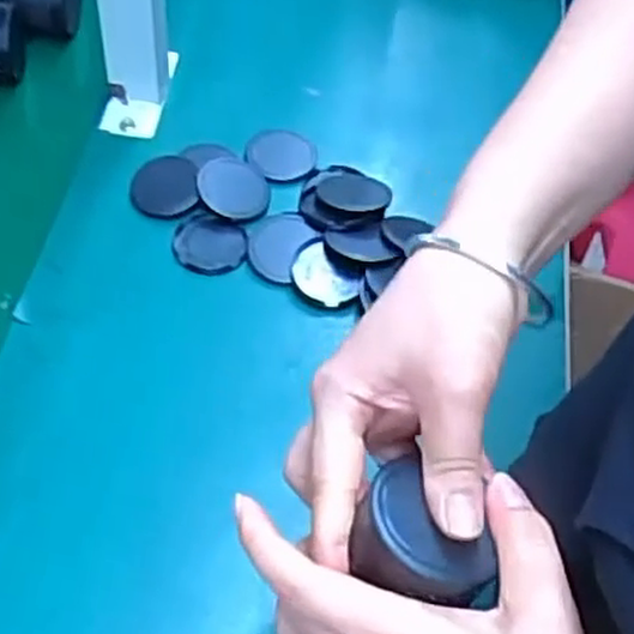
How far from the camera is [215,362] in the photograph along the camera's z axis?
21.83 inches

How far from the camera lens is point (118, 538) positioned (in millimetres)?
484

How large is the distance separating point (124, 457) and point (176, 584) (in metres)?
0.086

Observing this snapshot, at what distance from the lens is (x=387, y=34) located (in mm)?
838

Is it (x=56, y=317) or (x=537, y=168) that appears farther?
(x=56, y=317)

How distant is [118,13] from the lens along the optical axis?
634 millimetres

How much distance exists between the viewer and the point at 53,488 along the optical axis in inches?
19.67

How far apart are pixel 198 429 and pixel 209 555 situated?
0.083 meters

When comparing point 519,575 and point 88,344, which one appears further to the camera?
point 88,344

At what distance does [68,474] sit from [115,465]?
2.7 cm

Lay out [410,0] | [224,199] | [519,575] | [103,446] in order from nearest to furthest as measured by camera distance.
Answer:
[519,575] < [103,446] < [224,199] < [410,0]

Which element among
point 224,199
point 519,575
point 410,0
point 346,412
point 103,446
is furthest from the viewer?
point 410,0

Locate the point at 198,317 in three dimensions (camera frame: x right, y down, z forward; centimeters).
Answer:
(-7.7, 0.0, 57.3)

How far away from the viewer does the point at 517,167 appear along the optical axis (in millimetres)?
334

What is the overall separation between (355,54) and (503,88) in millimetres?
143

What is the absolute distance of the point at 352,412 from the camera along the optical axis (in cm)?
32.7

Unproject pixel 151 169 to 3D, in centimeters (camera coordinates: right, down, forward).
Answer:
(-11.6, -10.3, 62.3)

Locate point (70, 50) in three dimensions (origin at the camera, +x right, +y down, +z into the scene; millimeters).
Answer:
(-206, -221, 745)

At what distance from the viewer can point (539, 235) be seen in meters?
0.340

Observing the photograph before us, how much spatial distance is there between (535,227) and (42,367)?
32.9 centimetres

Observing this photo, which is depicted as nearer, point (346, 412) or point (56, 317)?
point (346, 412)

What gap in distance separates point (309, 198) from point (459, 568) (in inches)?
14.05

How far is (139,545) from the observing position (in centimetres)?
48.1
